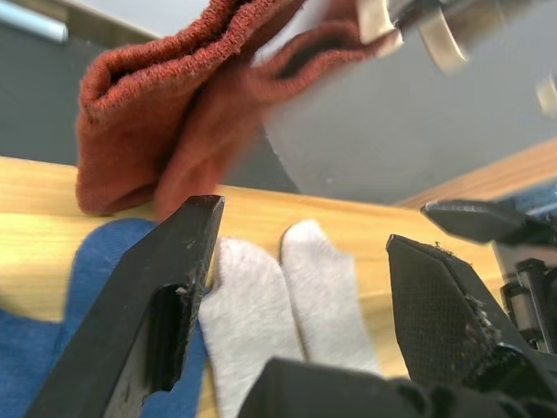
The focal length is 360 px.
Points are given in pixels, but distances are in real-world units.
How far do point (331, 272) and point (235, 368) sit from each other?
122mm

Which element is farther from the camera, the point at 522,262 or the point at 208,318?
the point at 208,318

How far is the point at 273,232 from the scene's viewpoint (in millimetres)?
315

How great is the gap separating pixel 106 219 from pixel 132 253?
19.7cm

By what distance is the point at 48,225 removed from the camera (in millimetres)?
228

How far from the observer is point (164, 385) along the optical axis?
6.6cm

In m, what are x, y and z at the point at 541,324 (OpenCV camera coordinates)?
(0.114, 0.050, 0.152)

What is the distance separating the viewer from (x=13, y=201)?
0.222 meters

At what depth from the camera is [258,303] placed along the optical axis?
270 mm

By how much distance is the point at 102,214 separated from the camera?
240 millimetres

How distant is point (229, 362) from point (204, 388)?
0.84 inches

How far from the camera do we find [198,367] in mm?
227

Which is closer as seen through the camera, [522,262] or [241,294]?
[522,262]

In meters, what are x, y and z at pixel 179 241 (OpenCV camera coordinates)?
(-0.020, 0.006, 0.072)

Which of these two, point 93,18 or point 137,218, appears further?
point 93,18

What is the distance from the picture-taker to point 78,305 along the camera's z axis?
0.681 ft

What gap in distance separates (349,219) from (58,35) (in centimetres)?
91.2
